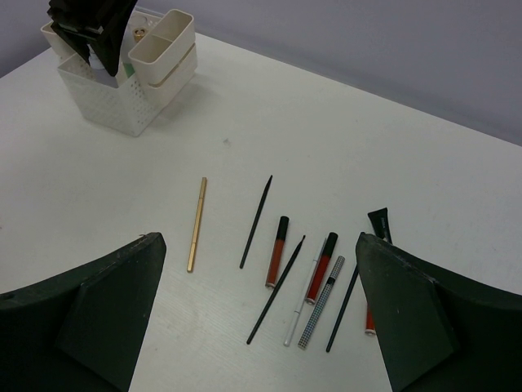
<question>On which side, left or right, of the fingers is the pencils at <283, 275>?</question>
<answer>right</answer>
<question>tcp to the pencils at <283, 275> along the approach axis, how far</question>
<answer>around 11.3 cm</answer>
